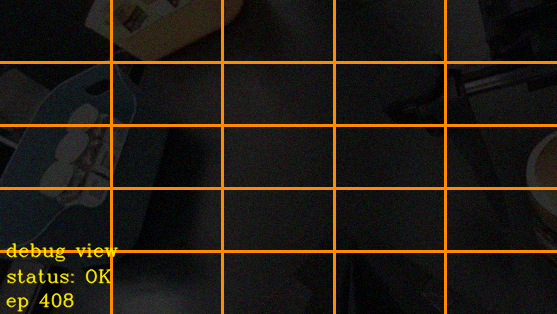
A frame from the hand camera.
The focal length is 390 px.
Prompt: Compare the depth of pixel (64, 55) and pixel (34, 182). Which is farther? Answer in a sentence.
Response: Pixel (64, 55) lies farther out.

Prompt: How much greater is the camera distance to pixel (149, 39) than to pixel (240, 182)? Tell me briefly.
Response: Roughly 0.236 m.

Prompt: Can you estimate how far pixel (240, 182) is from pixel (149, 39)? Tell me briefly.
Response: Roughly 0.384 m.

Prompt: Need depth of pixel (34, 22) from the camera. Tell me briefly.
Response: Close to 1.738 m.

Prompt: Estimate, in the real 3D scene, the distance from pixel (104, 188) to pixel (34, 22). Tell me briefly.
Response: Approximately 1.558 m.

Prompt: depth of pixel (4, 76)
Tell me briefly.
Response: Estimated at 4.548 m.

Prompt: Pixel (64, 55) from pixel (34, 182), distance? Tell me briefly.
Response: ~1.446 m

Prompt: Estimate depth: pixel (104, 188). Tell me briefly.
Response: 0.542 m or so.

